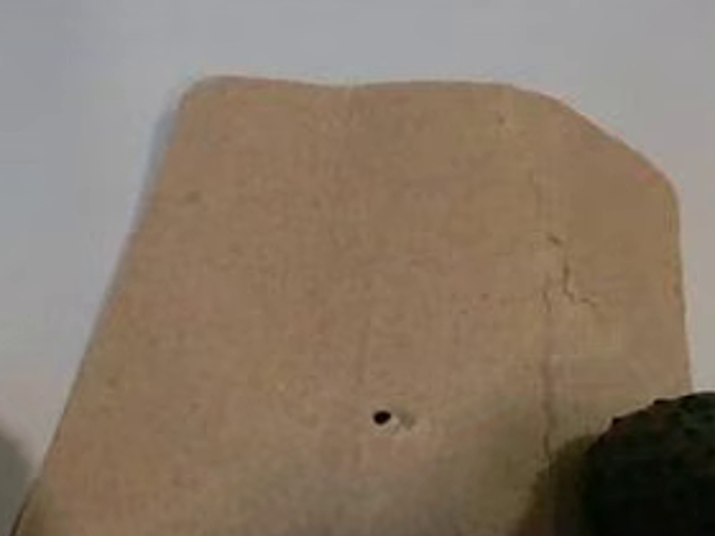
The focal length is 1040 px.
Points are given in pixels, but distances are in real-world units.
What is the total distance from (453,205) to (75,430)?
4.9 centimetres

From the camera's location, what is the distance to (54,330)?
4.53 inches

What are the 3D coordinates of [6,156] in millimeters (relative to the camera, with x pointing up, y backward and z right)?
(14, -131, -46)

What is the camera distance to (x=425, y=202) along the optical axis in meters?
0.120

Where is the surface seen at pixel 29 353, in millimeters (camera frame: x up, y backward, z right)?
(-10, -113, -37)

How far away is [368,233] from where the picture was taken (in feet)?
0.383

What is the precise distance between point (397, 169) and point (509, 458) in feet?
0.124

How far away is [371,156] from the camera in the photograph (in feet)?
0.407

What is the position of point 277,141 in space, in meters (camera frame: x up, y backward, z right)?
(0.015, -0.125, -0.010)

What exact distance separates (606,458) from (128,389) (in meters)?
0.046

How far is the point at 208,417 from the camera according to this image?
102 millimetres

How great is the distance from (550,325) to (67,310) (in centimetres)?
5.4

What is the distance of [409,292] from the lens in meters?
0.112

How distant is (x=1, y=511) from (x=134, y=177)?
0.169 ft

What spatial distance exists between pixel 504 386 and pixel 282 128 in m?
0.046

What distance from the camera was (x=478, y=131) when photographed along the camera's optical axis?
0.418 ft

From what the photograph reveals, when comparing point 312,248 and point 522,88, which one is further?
point 522,88

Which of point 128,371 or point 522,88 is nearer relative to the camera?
point 128,371

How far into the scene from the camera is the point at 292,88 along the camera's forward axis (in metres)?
0.142

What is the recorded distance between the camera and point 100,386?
0.103 metres
